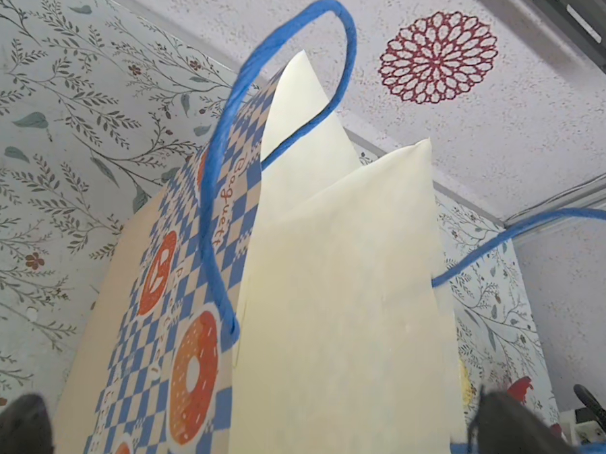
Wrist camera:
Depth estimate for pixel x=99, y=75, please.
0.485 m
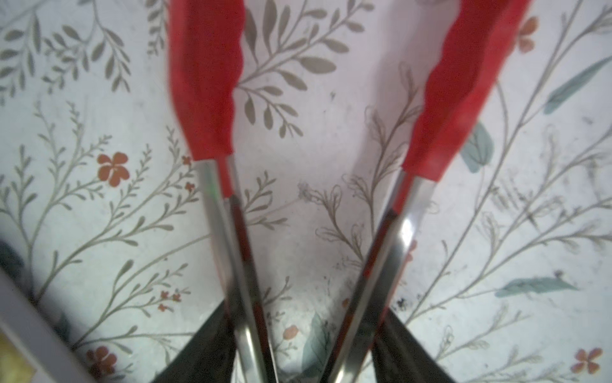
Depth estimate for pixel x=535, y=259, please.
0.093 m
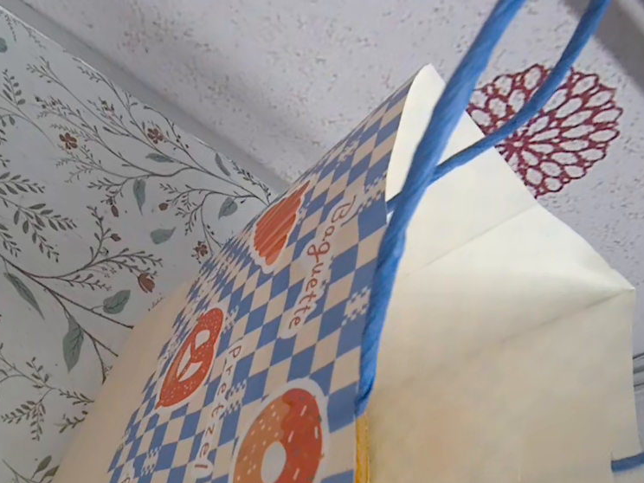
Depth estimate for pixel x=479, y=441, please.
0.322 m
